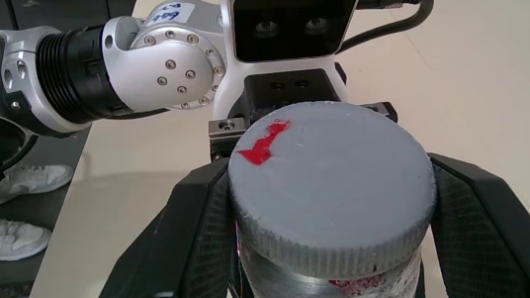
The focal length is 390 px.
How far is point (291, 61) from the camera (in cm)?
17.0
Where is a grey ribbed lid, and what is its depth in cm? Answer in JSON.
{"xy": [332, 183], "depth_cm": 8.6}
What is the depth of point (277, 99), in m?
0.161
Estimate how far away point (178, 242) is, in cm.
6.6
